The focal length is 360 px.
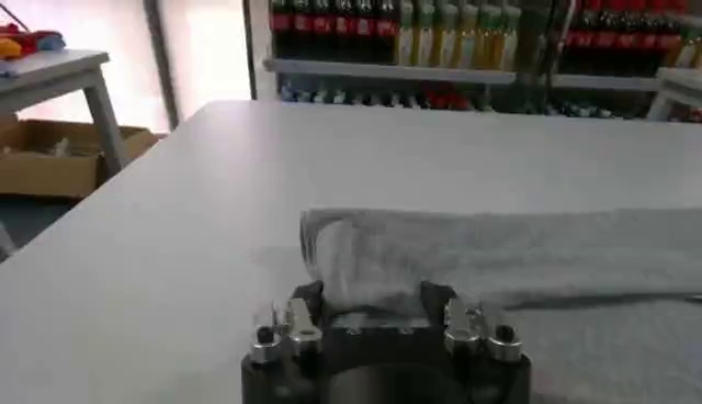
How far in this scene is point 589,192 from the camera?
37.5 centimetres

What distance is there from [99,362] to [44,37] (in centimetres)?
108.7

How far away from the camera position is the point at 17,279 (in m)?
0.233

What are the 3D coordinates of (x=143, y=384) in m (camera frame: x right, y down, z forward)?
(-0.103, 0.087, 0.176)

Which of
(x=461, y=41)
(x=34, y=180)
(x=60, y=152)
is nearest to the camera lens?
(x=461, y=41)

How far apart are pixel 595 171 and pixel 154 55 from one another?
6.706ft

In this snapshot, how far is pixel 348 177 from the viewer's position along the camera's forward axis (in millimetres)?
380

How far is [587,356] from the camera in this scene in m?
0.197

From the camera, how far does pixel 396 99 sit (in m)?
1.425

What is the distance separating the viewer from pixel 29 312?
210mm

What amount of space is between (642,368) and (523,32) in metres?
1.308

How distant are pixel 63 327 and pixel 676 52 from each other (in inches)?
69.67

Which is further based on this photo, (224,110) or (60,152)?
(60,152)

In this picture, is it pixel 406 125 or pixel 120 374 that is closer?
pixel 120 374

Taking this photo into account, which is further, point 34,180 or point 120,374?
point 34,180

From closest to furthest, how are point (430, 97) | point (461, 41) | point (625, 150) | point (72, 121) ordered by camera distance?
point (625, 150), point (461, 41), point (430, 97), point (72, 121)

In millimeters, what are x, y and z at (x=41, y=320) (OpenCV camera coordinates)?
(-179, 65, 206)

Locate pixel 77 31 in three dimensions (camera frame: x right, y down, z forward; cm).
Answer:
(-139.2, -88.8, 181.9)

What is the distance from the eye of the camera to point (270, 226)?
0.298 meters

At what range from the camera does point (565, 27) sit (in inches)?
43.21

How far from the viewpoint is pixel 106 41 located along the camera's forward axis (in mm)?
1839

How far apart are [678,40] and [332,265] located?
5.338ft

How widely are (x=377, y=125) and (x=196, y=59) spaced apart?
5.555ft
